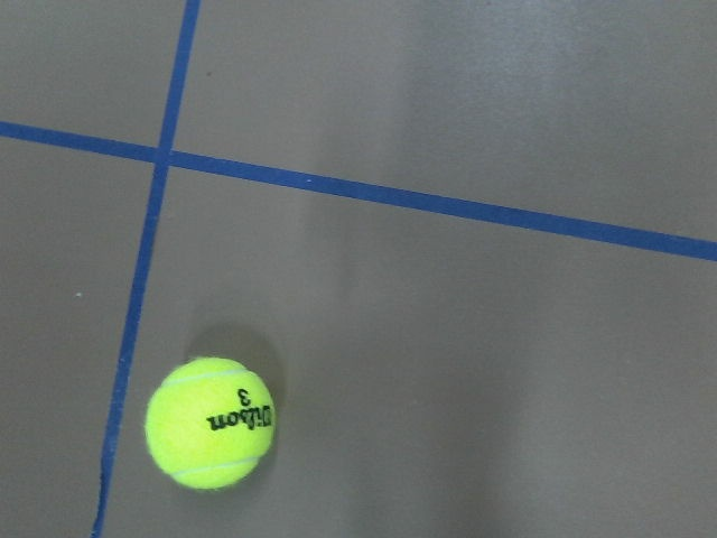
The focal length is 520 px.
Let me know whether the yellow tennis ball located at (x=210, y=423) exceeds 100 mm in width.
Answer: No.
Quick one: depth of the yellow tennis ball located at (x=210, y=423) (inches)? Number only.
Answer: 10.7
